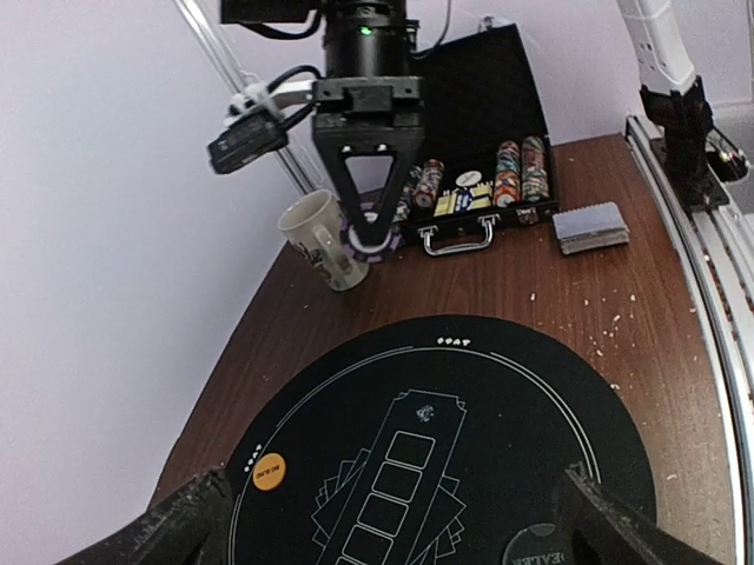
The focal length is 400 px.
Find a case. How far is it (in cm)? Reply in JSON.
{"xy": [483, 82], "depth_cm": 60.9}
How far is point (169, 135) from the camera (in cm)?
60.6
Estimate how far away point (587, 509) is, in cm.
7.3
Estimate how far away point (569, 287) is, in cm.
42.2
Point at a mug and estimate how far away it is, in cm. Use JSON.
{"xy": [318, 241], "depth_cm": 54.3}
